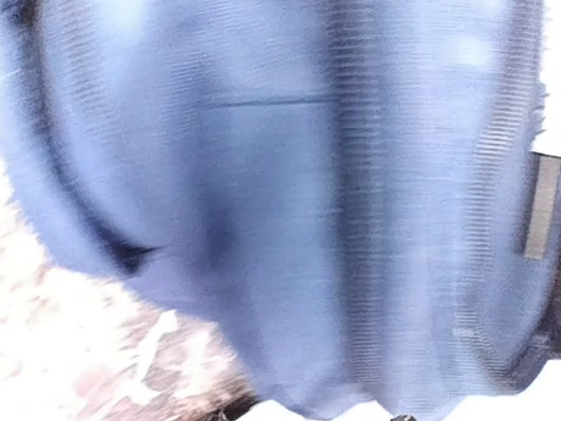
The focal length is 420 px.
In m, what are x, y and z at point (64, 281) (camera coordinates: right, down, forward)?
(-0.112, 0.035, 0.194)

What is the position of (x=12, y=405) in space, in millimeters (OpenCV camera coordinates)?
(-169, 118, 205)

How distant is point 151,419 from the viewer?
0.283 metres

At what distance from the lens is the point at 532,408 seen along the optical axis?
403mm

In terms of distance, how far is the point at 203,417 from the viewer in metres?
0.320

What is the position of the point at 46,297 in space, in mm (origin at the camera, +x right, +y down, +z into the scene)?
(-122, 44, 192)

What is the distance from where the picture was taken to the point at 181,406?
0.296 metres

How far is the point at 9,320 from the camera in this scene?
0.602 ft

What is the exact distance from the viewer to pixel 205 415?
12.62 inches

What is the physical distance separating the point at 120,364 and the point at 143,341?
0.024m

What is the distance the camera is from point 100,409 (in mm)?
248

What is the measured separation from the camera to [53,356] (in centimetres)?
20.9

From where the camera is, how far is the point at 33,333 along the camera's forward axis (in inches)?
7.69
